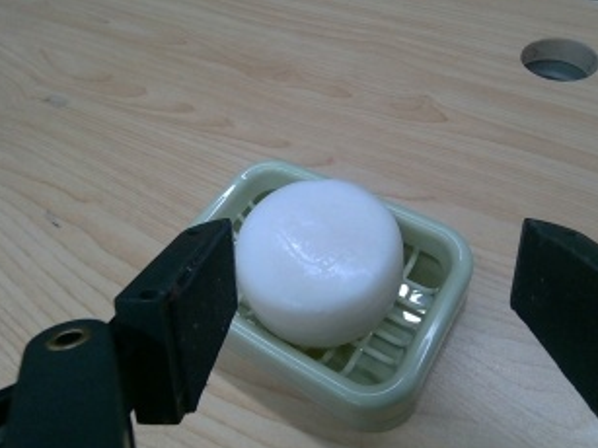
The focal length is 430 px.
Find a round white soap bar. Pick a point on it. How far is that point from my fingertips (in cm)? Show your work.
Where the fingertips would meet: at (373, 256), depth: about 11.2 cm
Round white soap bar: at (318, 261), depth: about 15.3 cm
Forward = object depth - fingertip depth = 15.3 - 11.2 = 4.1 cm
Right of the fingertips: about -1.7 cm
Down from the fingertips: about 0.4 cm
Total distance = sqrt(forward^2 + right^2 + down^2) = sqrt(4.1^2 + (-1.7)^2 + 0.4^2) = 4.5 cm
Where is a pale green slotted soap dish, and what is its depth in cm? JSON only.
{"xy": [435, 330], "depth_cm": 15.6}
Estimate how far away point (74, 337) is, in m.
0.07
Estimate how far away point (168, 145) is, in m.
0.28
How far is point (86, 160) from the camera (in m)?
0.28
